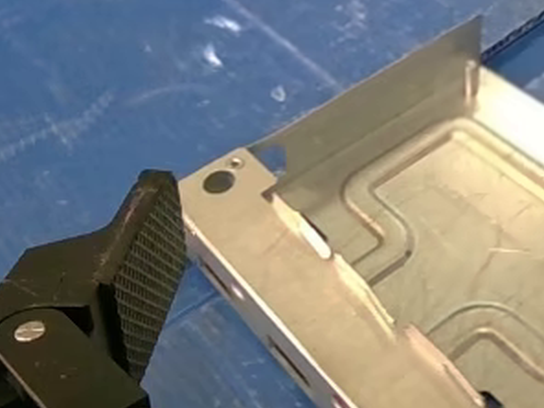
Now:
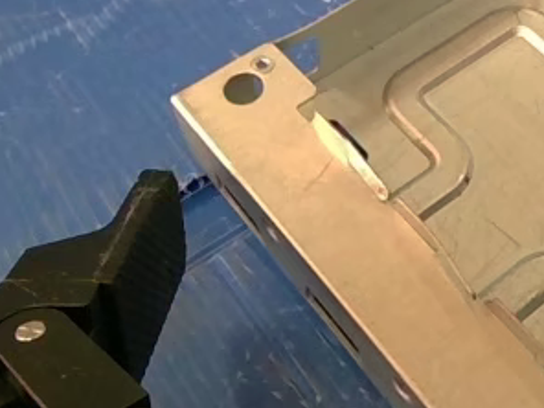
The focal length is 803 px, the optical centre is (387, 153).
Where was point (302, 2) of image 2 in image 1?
[259, 102]
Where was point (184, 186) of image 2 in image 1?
hidden
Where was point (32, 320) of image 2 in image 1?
on the gripper
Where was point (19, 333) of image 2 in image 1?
on the gripper
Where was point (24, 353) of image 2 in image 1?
on the gripper
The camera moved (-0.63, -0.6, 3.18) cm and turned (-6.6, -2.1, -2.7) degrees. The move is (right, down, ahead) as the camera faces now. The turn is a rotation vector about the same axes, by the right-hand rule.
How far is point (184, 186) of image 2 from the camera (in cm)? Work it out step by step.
In image 1: hidden, so can't triangulate
Depth ≈ 19.1 cm
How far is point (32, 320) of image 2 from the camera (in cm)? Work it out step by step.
In image 1: it moves with the camera, so can't triangulate
Depth ≈ 10.7 cm
